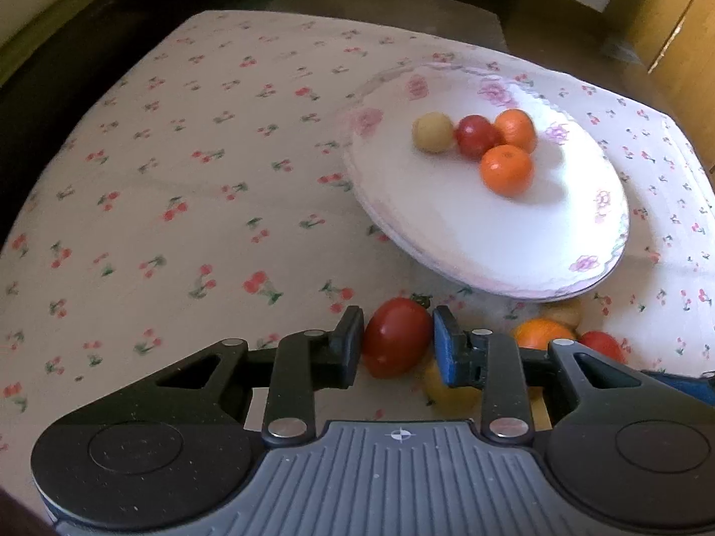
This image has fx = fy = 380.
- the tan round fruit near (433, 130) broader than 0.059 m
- No.
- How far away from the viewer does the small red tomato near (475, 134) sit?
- 0.226 m.
